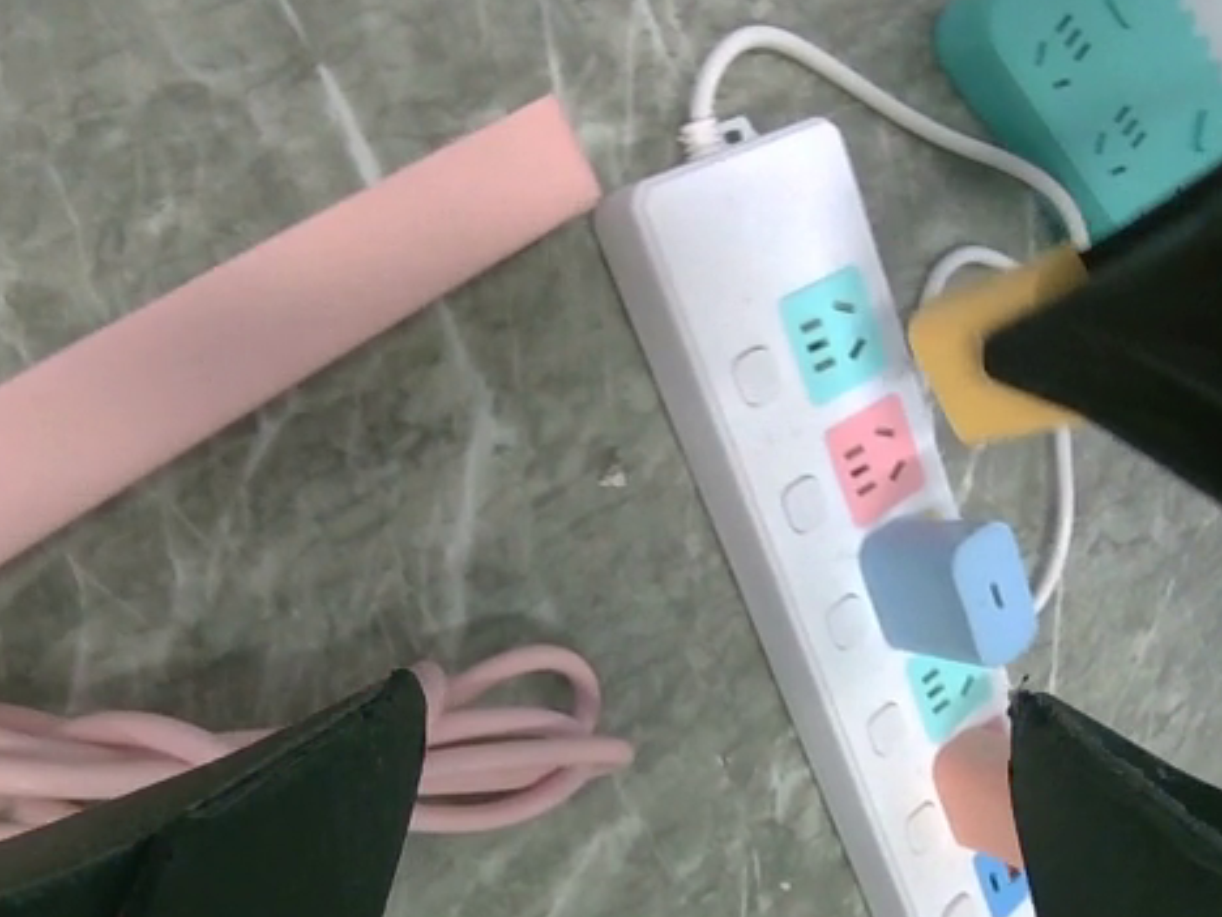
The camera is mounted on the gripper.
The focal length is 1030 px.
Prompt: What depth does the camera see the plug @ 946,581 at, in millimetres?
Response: About 298 mm.

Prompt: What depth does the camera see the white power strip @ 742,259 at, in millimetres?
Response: About 292 mm.

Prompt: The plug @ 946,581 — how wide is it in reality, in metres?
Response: About 0.049 m.

